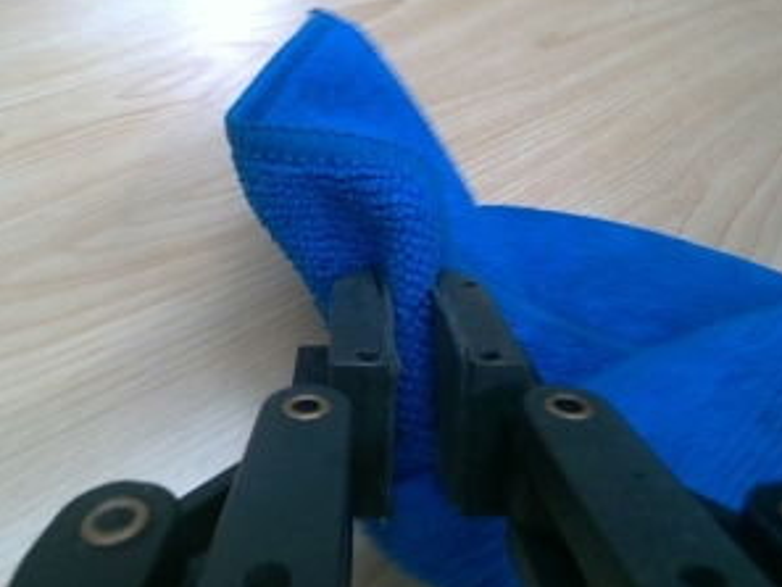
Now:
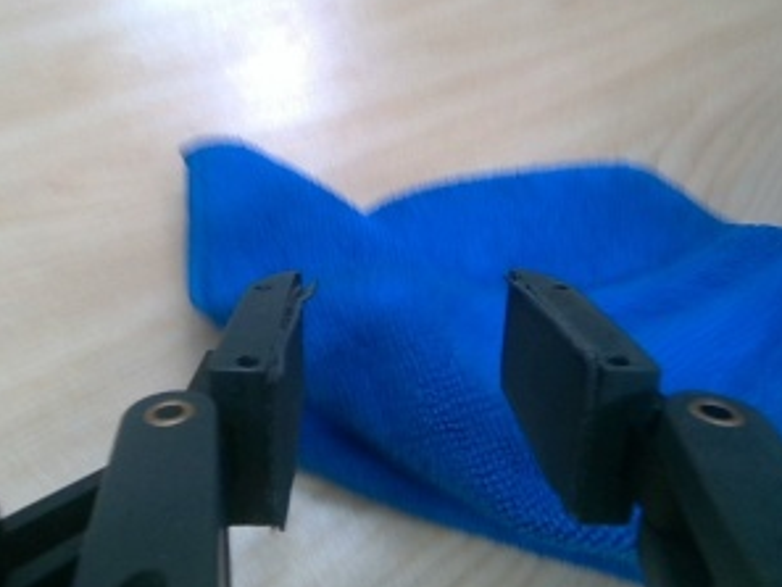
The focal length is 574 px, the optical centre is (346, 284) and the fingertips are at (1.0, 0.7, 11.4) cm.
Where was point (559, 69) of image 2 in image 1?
[545, 135]
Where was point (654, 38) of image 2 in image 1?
[653, 88]
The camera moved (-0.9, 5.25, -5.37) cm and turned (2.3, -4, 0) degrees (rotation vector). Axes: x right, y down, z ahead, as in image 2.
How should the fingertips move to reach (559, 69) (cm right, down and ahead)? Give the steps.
Match in image 1: (545, 135)
Lens distortion: small
Without the rotation = (545, 135) rotated by (-2.3, 4, 0) degrees = (589, 156)
Parallax in y = 156 - 69 = 87 px
Pixels from centre = 156 - 284 = -128 px
Depth = (focal length · move down - pixels from centre · move ahead) / parallax = (574 · 5.25 - (-128) · (-5.37)) / 87 = (3013.5 - 687.36) / 87 = 2326.14 / 87 = 26.7 cm
Right of the camera = (x - centre x) · depth / focal length = (559 - 346) · 26.7 / 574 = 9.9 cm
Down from the camera = (y - centre y) · depth / focal length = (69 - 284) · 26.7 / 574 = -10.0 cm
From the fingertips = (right, down, depth) - fingertips = (9.9, -10.0, 26.7) - (1.0, 0.7, 11.4) = (8.9, -10.7, 15.3) cm
Between the fingers? no
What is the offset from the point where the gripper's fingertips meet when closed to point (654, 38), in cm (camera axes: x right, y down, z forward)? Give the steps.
Match in image 1: (653, 88)
Lens distortion: small
Without the rotation = (653, 88) rotated by (-2.3, 4, 0) degrees = (702, 106)
Parallax in y = 106 - 38 = 68 px
Pixels from centre = 106 - 284 = -178 px
Depth = (focal length · move down - pixels from centre · move ahead) / parallax = (574 · 5.25 - (-178) · (-5.37)) / 68 = (3013.5 - 955.86) / 68 = 2057.64 / 68 = 30.3 cm
Right of the camera ≈ 16.5 cm
Down from the camera ≈ -13.2 cm
From the fingertips = (right, down, depth) - fingertips = (16.5, -13.2, 30.3) - (1.0, 0.7, 11.4) = (15.5, -13.9, 18.9) cm
Between the fingers? no
